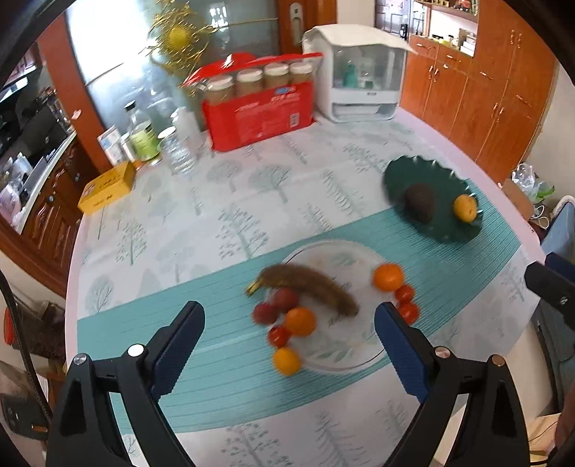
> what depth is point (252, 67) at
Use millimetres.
The depth is 396 millimetres.
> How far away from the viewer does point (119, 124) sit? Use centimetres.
Around 48.4 centimetres.
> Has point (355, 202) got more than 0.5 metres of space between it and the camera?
No.
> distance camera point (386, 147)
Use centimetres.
It's 51.5 centimetres away.
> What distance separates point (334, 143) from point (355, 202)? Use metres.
My estimate is 0.207 metres.
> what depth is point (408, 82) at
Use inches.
64.3 inches, roughly.
